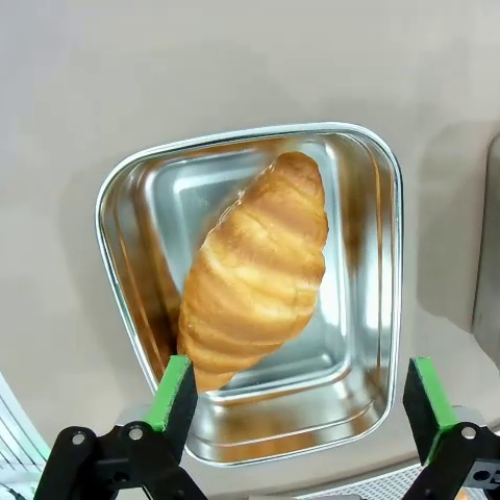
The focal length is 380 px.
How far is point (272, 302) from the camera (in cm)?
17.6
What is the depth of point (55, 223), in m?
0.182
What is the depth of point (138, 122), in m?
0.173
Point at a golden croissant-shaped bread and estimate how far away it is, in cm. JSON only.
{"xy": [253, 280], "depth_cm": 17.1}
